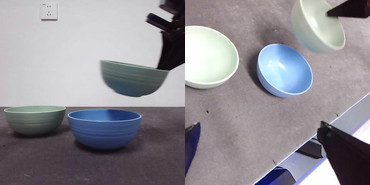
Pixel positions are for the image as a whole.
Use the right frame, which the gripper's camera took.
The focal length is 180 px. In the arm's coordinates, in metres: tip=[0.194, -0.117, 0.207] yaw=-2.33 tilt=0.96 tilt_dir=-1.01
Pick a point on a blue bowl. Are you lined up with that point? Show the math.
Blue bowl: pixel (284, 70)
Spot straight below the gripper: (220, 169)
Gap right in the picture ≈ 0.135 m
Gap up in the picture ≈ 0.238 m
Picture right, in the arm's axes = (cos(yaw), sin(yaw)) = (cos(-2.33), sin(-2.33)) = (-0.688, -0.725)
Picture up, in the arm's axes = (-sin(yaw), cos(yaw)) = (0.725, -0.688)
Move = gap right · picture right + gap up · picture up = 0.135 · (-0.688, -0.725) + 0.238 · (0.725, -0.688) = (0.080, -0.262) m
New position = tip + move = (0.194, -0.117) + (0.080, -0.262) = (0.274, -0.379) m
Length of the move = √(0.080² + (-0.262)²) = 0.274 m
Lined up (within 0.02 m)? 0.274 ≥ 0.02, so no
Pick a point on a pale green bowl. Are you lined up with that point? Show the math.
Pale green bowl: pixel (317, 25)
Spot straight below the gripper: (220, 169)
Gap right in the picture ≈ 0.181 m
Gap up in the picture ≈ 0.313 m
Picture right, in the arm's axes = (cos(yaw), sin(yaw)) = (cos(-2.33), sin(-2.33)) = (-0.688, -0.725)
Picture up, in the arm's axes = (-sin(yaw), cos(yaw)) = (0.725, -0.688)
Move = gap right · picture right + gap up · picture up = 0.181 · (-0.688, -0.725) + 0.313 · (0.725, -0.688) = (0.102, -0.347) m
New position = tip + move = (0.194, -0.117) + (0.102, -0.347) = (0.296, -0.464) m
Length of the move = √(0.102² + (-0.347)²) = 0.362 m
Lined up (within 0.02 m)? 0.362 ≥ 0.02, so no
